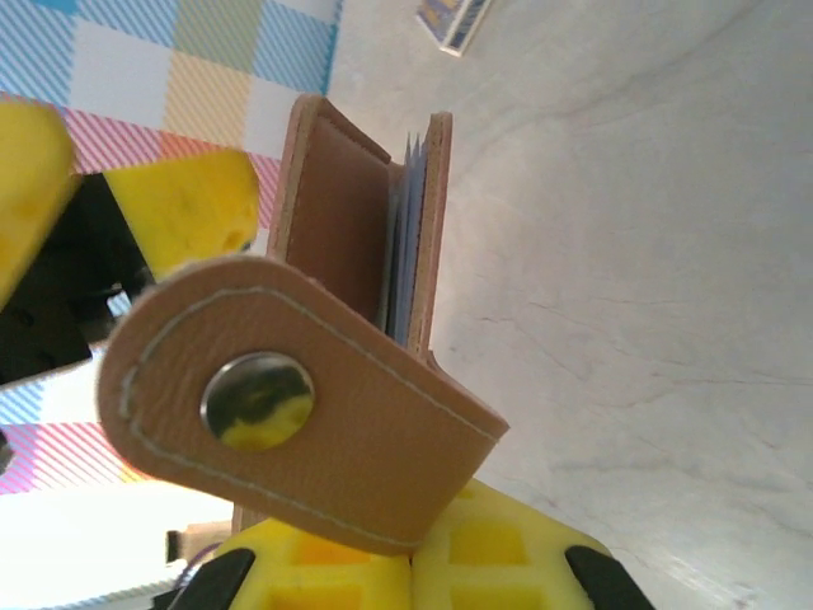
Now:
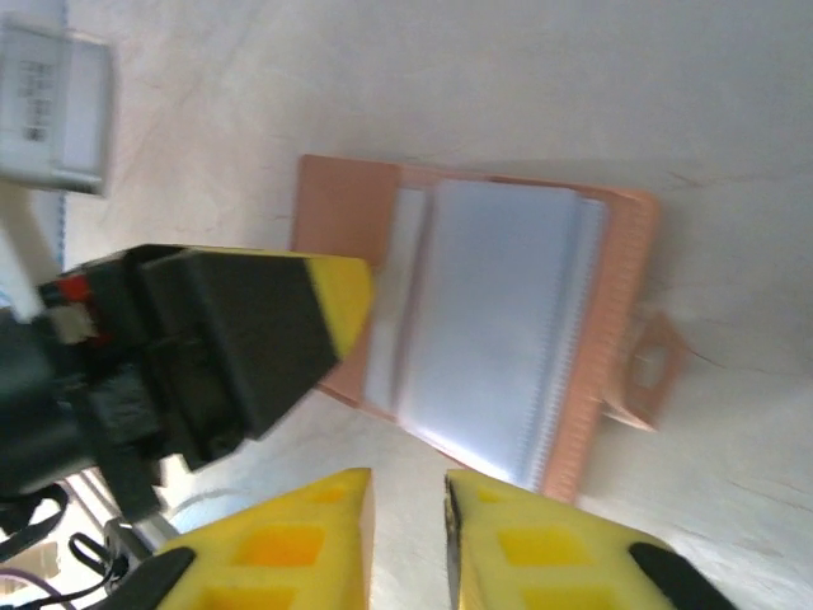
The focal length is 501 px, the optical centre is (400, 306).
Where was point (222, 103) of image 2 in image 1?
[446, 213]
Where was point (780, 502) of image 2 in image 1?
out of view
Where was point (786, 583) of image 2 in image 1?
out of view
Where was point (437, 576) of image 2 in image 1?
out of view
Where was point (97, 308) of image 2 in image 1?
moved
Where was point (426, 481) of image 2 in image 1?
hidden
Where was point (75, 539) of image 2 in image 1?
hidden
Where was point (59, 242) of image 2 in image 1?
hidden
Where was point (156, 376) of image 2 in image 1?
moved
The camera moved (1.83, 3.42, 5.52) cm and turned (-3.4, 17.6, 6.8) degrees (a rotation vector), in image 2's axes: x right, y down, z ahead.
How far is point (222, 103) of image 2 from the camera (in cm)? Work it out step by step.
In image 1: (446, 213)
Lens distortion: small
Without the rotation = (446, 213) rotated by (3.4, -17.6, -6.8) degrees = (276, 184)
Shift in y = 184 − 103 = 81 px
Pixels from centre = 184 − 306 = -122 px
Depth = (focal length × move down − pixels from centre × move ahead) ÷ shift = (501 × 3.42 − (-122) × 5.52) ÷ 81 = (1713.42 − (-673.44)) ÷ 81 = 2386.86 ÷ 81 = 29.5 cm
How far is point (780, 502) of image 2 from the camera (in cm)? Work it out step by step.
In image 1: out of view, so can't triangulate
Estimated depth ≈ 12.8 cm
